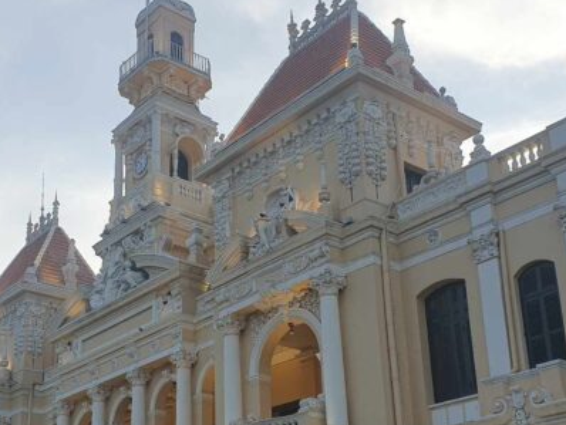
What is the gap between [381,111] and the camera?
2563 cm

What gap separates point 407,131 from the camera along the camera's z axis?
26.2 meters

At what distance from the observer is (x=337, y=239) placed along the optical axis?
2405cm

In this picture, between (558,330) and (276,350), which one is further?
(276,350)

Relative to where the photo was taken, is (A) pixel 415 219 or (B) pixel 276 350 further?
(B) pixel 276 350

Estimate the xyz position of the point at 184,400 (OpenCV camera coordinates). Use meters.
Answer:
(-2.99, 5.70, 28.13)

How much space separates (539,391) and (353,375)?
5.42 meters

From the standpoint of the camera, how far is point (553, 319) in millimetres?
20377

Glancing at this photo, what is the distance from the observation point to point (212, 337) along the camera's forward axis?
2774 cm

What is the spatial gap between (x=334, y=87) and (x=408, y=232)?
15.1 ft

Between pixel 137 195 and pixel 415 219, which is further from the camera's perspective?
pixel 137 195

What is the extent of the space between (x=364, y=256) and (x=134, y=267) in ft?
38.5

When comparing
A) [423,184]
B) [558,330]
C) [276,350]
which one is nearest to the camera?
[558,330]

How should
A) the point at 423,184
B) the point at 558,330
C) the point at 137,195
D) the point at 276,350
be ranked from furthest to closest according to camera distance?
the point at 137,195
the point at 276,350
the point at 423,184
the point at 558,330

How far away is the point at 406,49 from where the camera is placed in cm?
2776

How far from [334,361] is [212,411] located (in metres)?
7.71

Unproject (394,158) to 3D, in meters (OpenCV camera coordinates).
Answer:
(2.92, -1.40, 25.40)

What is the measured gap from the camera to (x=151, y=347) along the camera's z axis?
30113 millimetres

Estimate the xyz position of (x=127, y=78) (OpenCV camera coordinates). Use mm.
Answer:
(-6645, -5682, 40223)

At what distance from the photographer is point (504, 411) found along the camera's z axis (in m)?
18.9

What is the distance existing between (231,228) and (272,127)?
3.27 m

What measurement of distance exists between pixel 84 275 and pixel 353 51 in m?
20.5

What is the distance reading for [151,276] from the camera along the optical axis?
31.7m
